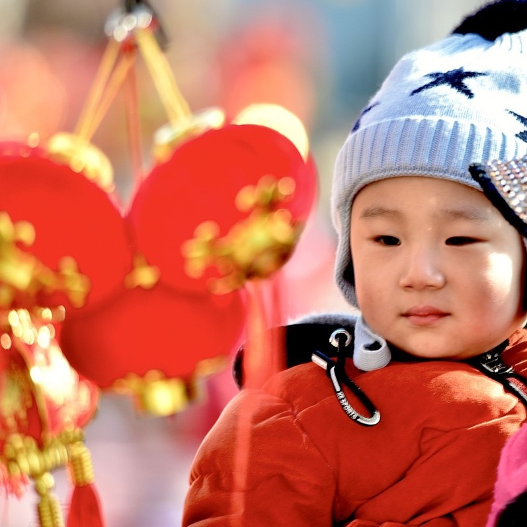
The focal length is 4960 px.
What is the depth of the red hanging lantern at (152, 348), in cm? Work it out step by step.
Endpoints: (60, 332), (241, 332)
Real span: about 11.4 cm
Span in the image = 241 - 60 = 181 px
Depth = focal length * real span / span in the image = 4960 * 11.4 / 181 = 312.4 cm
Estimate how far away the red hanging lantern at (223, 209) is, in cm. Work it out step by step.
Endpoints: (130, 205), (313, 205)
Real span: about 11.4 cm
Span in the image = 313 - 130 = 183 px
Depth = focal length * real span / span in the image = 4960 * 11.4 / 183 = 309.0 cm
